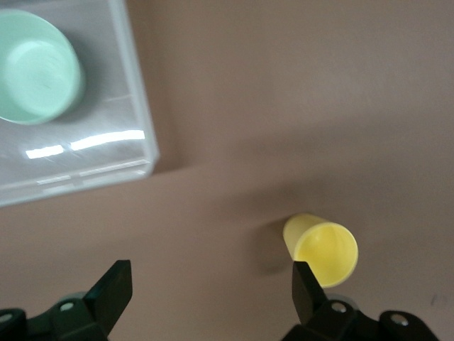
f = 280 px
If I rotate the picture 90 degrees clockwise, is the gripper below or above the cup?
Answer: Above.
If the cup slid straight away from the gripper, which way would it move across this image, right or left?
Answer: Right.
